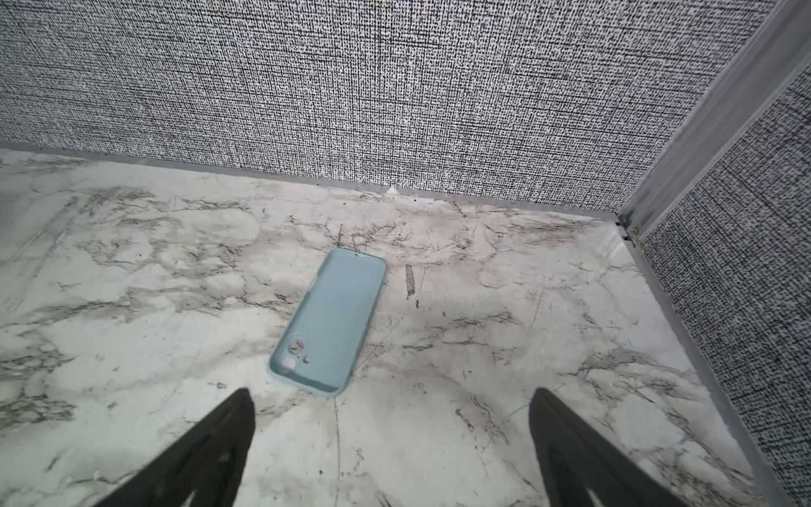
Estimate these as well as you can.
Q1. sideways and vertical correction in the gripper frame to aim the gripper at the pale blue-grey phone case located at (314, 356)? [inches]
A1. 2.9 inches to the left, 4.9 inches down

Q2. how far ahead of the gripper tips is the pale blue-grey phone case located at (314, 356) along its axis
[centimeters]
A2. 13.6 centimeters

